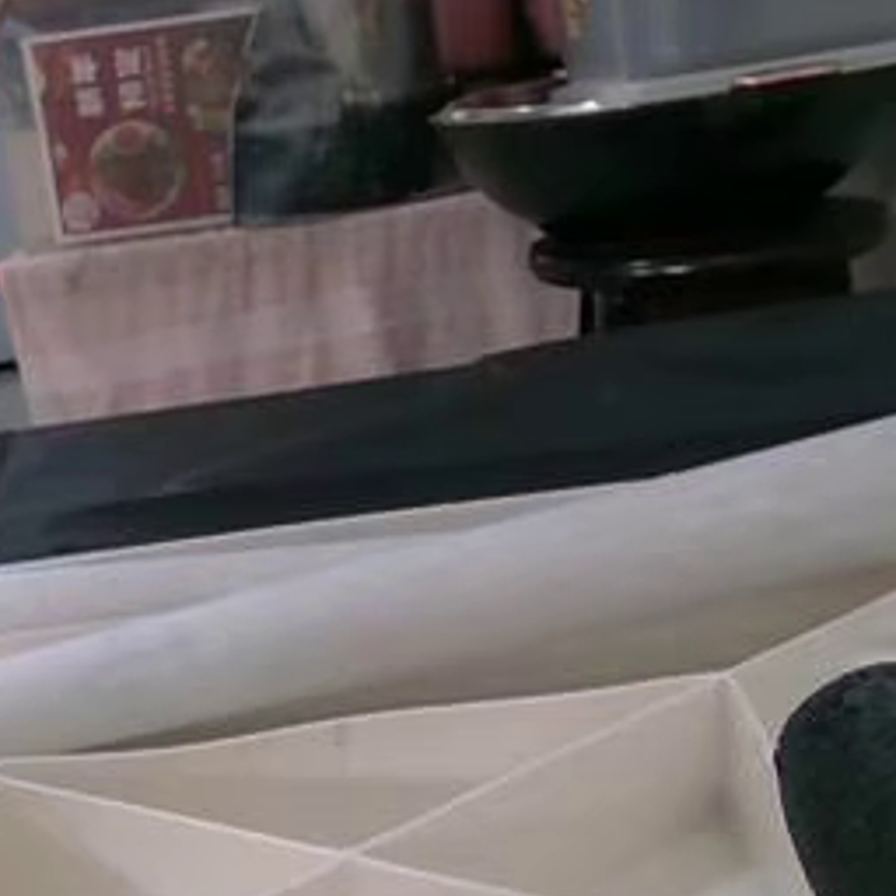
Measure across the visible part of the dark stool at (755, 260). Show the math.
True span ≈ 19.2 cm
Edge pixels: (561, 286), (877, 245)
Apparent span = √((877 − 561)² + (286 − 245)²) = 319 px
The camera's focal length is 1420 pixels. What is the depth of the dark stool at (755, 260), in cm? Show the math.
Depth = focal length × true span / apparent span = 1420 × 19.2 / 319 = 85.5 cm
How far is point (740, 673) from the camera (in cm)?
24.3
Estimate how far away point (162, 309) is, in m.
1.185
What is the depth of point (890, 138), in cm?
86.3
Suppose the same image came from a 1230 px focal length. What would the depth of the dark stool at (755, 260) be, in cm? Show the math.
Depth = focal length × true span / apparent span = 1230 × 19.2 / 319 = 74.0 cm
